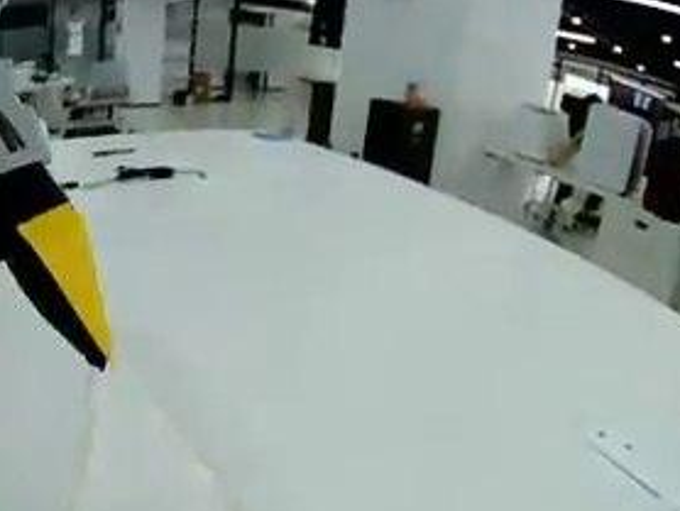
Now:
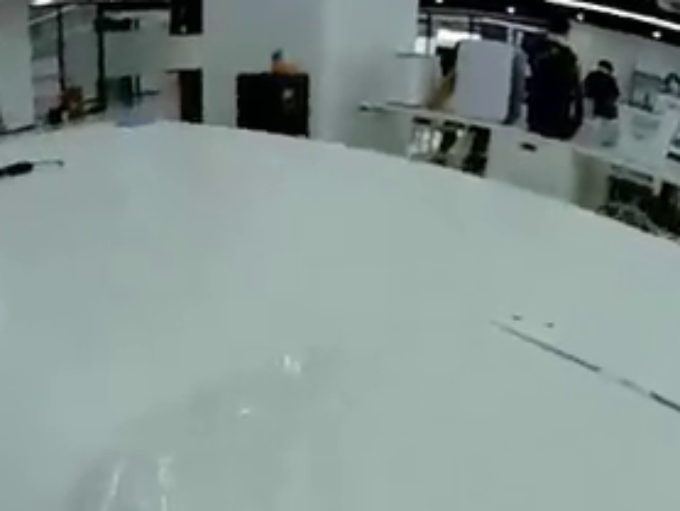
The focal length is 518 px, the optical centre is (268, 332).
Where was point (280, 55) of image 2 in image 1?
[415, 86]
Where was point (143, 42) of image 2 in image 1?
[276, 41]
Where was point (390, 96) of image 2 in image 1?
[516, 146]
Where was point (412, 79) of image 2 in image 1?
[539, 133]
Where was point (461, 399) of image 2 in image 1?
[538, 503]
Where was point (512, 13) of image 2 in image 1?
[641, 71]
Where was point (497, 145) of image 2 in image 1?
[611, 215]
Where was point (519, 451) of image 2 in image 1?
out of view
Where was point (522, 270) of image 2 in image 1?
[613, 379]
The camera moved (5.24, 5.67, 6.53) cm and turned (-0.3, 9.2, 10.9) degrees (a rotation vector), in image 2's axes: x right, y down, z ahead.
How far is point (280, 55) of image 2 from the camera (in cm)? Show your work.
Same point in image 1: (415, 86)
Lens distortion: too large to triangulate
Depth ≈ 251.0 cm
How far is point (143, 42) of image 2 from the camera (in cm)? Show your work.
Same point in image 1: (276, 41)
Lens distortion: too large to triangulate
Depth ≈ 562.6 cm
